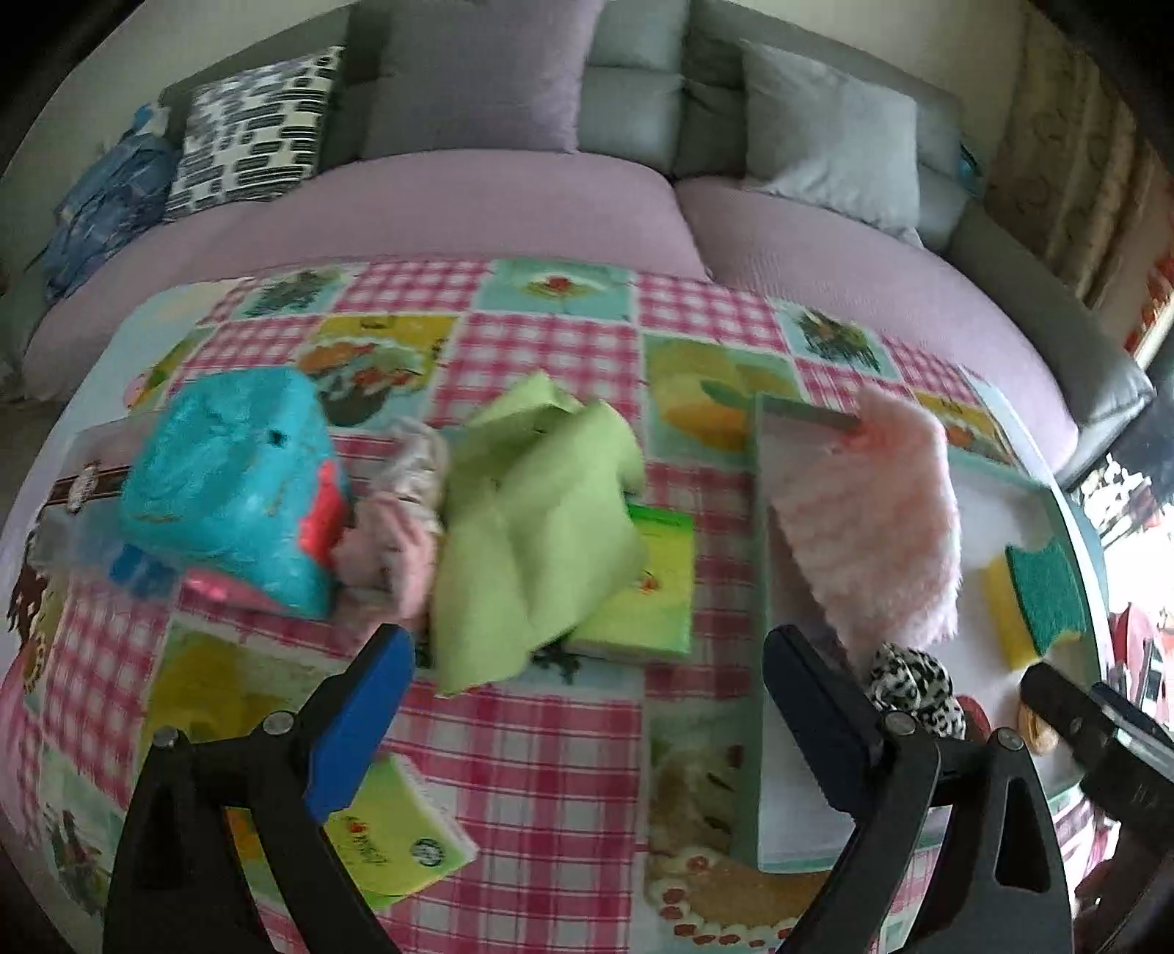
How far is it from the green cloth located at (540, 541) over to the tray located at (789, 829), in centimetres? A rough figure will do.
16 centimetres
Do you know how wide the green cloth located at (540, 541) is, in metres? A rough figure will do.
0.08 metres
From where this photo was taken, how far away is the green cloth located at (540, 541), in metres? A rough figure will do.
0.16 metres
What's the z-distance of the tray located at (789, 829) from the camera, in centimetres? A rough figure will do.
14 centimetres
